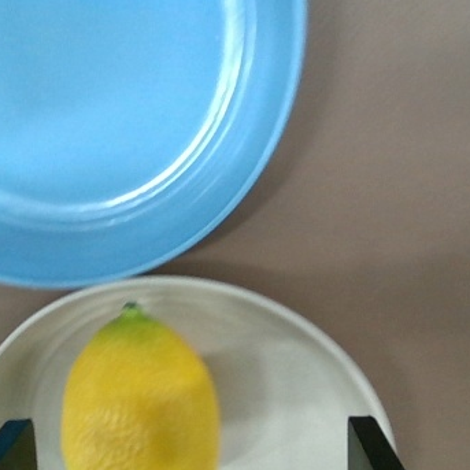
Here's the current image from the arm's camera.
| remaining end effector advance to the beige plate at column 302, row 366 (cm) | 6.7 |
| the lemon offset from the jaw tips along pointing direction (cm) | 3.4 |
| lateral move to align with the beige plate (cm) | right 4.4 |
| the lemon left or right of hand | left |
